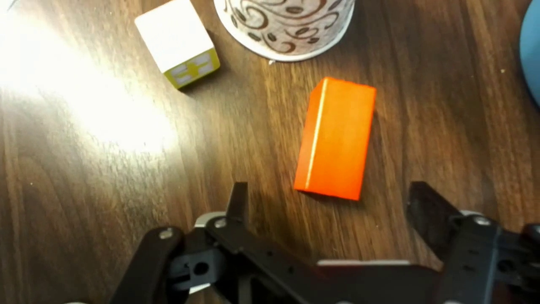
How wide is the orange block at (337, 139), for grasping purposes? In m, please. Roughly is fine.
0.04 m
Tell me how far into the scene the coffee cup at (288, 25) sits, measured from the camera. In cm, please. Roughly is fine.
15 cm
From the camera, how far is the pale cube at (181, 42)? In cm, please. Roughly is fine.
15 cm
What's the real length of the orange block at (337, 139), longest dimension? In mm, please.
58 mm
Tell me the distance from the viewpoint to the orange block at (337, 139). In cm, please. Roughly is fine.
15 cm
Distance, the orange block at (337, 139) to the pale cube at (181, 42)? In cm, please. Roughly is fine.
9 cm
